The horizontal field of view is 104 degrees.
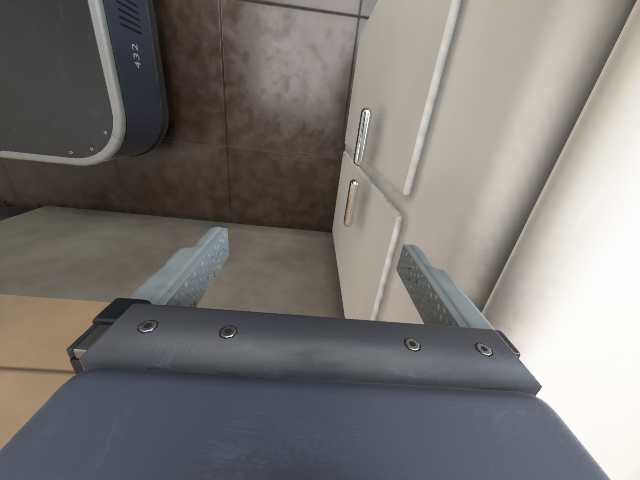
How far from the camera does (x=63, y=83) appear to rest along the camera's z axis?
51.0 cm

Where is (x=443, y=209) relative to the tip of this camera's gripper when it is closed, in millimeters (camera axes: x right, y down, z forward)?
(92, -28, 18)

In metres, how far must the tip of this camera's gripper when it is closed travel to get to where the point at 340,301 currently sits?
0.444

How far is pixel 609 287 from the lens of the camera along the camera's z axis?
0.323 feet

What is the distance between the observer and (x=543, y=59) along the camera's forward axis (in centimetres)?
11.4

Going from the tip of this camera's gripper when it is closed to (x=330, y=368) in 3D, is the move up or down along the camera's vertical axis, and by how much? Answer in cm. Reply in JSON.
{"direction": "down", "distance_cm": 2.5}

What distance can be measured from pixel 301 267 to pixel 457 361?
63.8 centimetres

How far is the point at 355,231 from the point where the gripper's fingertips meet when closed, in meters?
0.300

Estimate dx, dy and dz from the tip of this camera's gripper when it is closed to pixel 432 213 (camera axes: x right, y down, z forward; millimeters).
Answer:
(91, -27, 34)

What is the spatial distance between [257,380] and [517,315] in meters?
0.120

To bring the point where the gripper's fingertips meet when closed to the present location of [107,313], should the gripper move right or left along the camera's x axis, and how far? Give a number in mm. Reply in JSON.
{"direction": "left", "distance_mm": 65}

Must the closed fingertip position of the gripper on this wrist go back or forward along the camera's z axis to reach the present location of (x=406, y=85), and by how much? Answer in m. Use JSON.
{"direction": "forward", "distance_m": 0.096}

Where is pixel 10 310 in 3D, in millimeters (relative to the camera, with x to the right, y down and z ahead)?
(-563, 128, 459)

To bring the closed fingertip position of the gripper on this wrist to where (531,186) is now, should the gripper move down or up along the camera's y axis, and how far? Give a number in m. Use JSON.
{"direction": "up", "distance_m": 0.033}

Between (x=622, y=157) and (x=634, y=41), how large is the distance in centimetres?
3.5

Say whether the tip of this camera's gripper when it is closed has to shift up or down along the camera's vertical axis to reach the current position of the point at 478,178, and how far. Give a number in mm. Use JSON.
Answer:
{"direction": "up", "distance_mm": 42}

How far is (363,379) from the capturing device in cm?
6.0

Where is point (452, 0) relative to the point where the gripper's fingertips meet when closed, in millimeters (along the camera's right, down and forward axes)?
(98, -178, 18)

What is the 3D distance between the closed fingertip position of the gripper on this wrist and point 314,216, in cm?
74.9

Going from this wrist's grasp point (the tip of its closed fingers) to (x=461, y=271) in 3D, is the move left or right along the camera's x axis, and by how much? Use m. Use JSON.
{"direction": "right", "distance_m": 0.092}
